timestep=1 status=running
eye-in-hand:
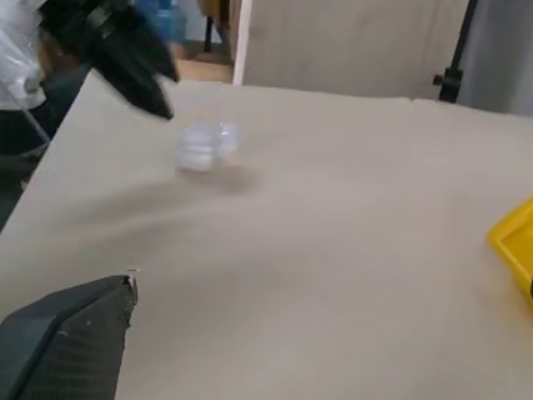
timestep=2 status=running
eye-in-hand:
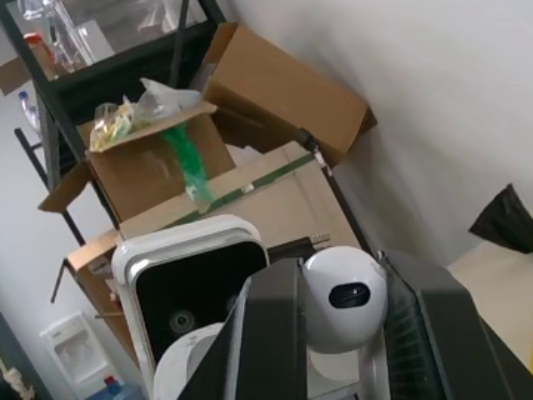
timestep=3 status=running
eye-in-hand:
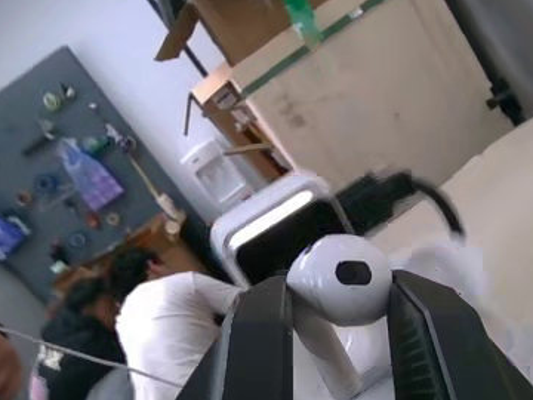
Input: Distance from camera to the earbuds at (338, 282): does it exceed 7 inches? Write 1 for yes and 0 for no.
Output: 0
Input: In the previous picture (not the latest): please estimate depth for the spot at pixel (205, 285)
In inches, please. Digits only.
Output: 7.2
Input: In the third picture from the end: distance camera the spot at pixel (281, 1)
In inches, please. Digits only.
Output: 49.9
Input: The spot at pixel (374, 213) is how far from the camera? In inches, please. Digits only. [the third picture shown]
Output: 9.0
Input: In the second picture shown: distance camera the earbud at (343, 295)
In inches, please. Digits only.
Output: 3.7
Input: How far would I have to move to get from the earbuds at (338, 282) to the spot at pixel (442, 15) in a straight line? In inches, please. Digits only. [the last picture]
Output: 41.3
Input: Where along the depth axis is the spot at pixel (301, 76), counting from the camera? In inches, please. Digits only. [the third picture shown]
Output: 42.0
